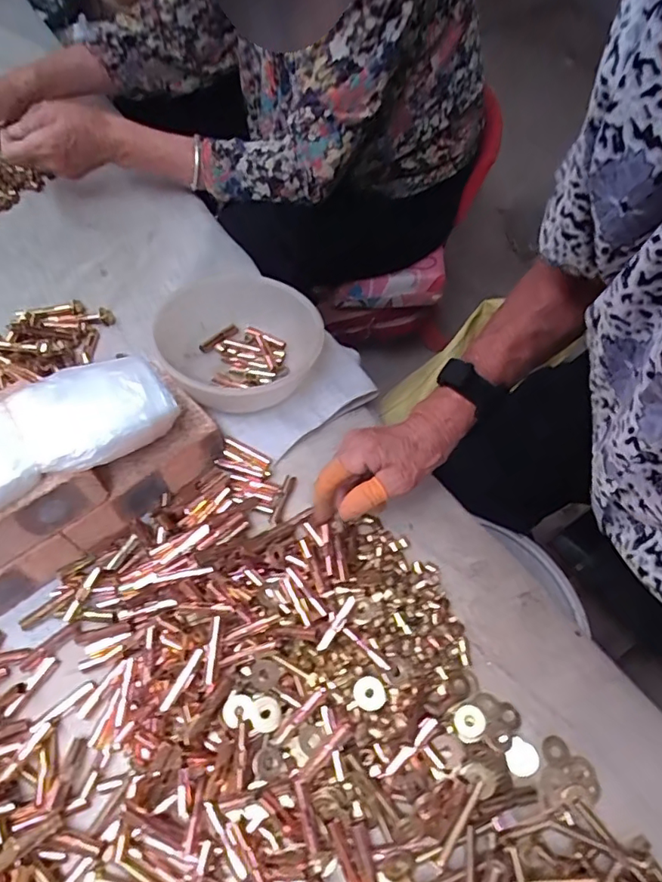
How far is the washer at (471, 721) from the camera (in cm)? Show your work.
Opposite edges: (469, 704), (469, 743)
True size ≈ 3.0 cm
Apparent size = 743 − 704 = 39 px
Focal length ≈ 530 px
Depth = focal length × true size / apparent size = 530 × 3.0 / 39 = 40.8 cm
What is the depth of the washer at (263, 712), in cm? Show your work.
Opposite edges: (265, 696), (265, 733)
True size ≈ 2.8 cm
Apparent size = 733 − 696 = 37 px
Depth = focal length × true size / apparent size = 530 × 2.8 / 37 = 40.1 cm
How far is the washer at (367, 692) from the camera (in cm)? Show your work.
Opposite edges: (369, 676), (369, 712)
True size ≈ 2.7 cm
Apparent size = 712 − 676 = 36 px
Depth = focal length × true size / apparent size = 530 × 2.7 / 36 = 39.8 cm
